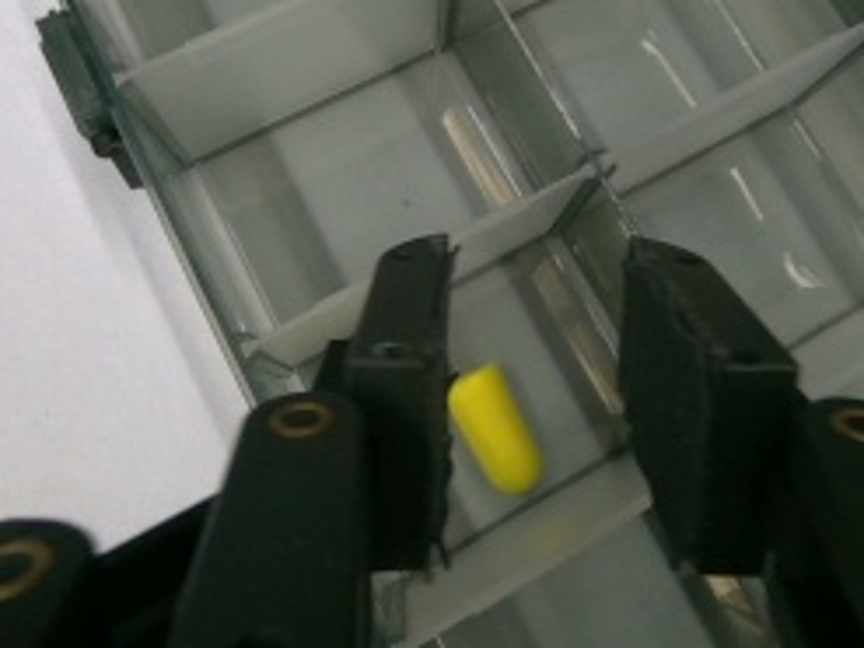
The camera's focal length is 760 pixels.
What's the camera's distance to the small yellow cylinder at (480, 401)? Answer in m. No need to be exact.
About 0.14 metres from the camera.
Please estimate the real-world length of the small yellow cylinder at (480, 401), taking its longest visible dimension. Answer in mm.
Probably 25 millimetres.
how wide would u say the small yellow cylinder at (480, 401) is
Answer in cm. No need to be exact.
Something like 1 centimetre.
